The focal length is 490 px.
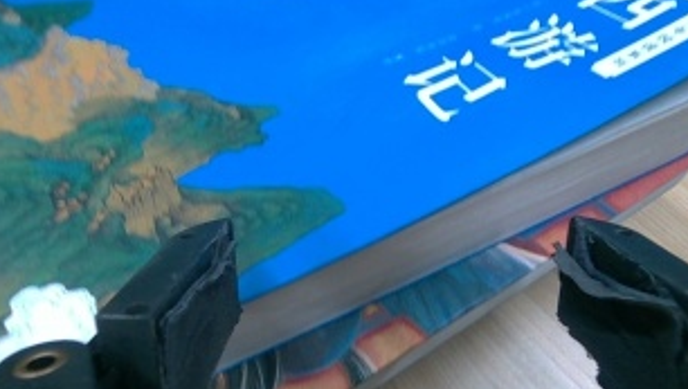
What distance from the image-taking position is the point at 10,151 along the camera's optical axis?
13.1cm

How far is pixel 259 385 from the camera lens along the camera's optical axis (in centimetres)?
12.5

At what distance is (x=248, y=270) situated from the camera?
94 mm

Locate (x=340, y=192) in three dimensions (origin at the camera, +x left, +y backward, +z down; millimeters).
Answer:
(1, -120, 0)

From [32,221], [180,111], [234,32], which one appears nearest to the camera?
[32,221]

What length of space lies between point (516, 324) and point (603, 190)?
3.00 inches

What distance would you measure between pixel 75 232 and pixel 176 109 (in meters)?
0.046

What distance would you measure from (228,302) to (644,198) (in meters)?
0.154

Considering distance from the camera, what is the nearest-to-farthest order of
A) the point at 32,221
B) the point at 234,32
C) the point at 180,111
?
the point at 32,221, the point at 180,111, the point at 234,32

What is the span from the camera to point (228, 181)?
12.4 cm

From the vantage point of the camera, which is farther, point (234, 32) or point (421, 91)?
point (234, 32)

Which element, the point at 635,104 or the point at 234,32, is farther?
the point at 234,32

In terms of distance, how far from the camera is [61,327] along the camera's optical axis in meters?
0.086

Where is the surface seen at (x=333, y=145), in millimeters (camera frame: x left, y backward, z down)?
(3, -130, -13)

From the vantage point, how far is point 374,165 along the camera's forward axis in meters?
0.125

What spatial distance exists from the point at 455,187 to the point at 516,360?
0.390ft

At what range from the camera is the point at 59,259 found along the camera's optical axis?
0.101 m

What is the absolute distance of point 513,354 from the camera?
0.666 feet

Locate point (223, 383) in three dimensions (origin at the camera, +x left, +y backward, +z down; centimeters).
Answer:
(3.1, -12.5, 4.9)

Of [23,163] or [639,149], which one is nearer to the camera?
[23,163]

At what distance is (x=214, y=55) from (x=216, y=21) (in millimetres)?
18

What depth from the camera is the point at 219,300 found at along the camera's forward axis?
7.9cm

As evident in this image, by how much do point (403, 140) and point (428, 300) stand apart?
47 mm
